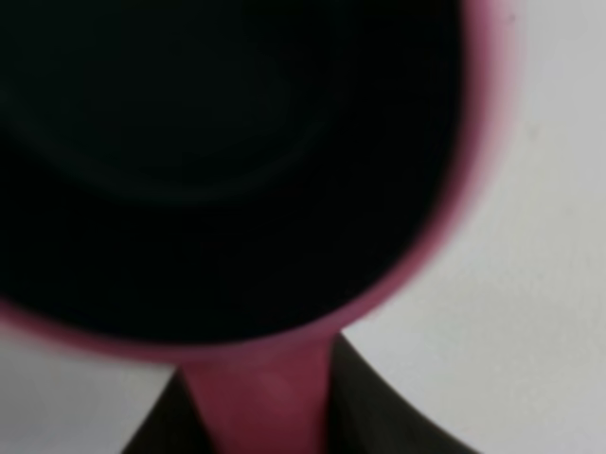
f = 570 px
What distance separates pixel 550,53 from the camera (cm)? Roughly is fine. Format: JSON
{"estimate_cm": 11}
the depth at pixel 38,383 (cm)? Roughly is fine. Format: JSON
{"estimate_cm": 13}
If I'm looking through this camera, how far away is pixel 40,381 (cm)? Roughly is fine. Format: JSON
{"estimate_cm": 13}
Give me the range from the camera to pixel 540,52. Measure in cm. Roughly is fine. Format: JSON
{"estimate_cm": 11}
